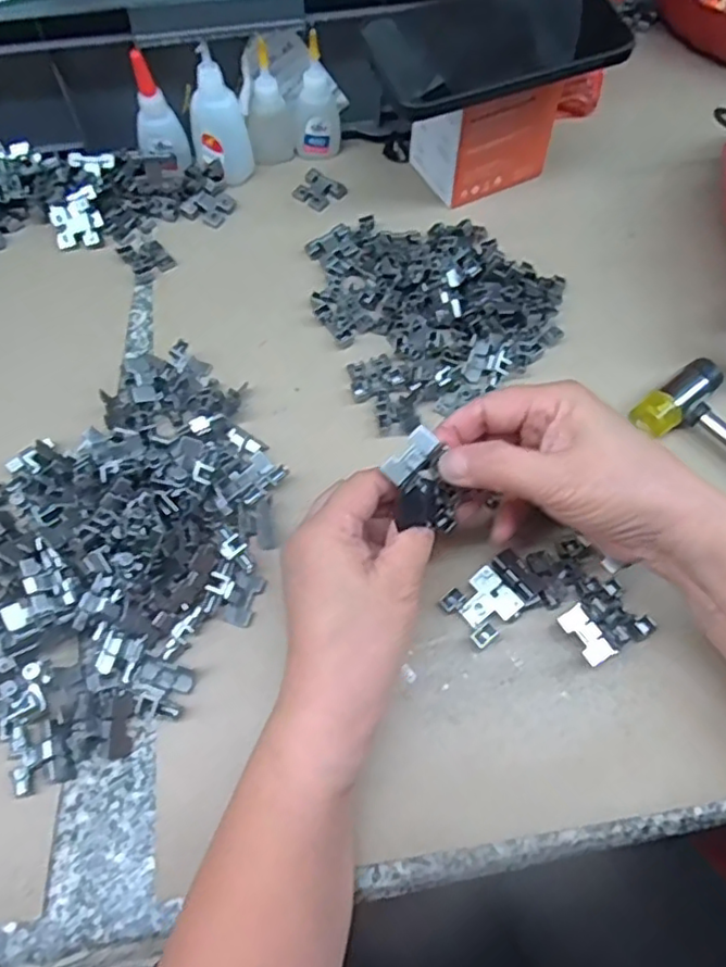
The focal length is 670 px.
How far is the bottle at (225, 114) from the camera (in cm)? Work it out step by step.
Edge pixels: (200, 43), (236, 186)
True size ≈ 10.5 cm
Size in pixels = √((236 - 200)² + (186 - 43)²) = 147 px
Depth = focal length · true size / size in pixels = 670 · 10.5 / 147 = 47.9 cm
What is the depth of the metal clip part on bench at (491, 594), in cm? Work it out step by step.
Edge pixels: (469, 637), (541, 581)
True size ≈ 4.7 cm
Size in pixels = √((541 - 469)² + (637 - 581)²) = 91 px
Depth = focal length · true size / size in pixels = 670 · 4.7 / 91 = 34.6 cm
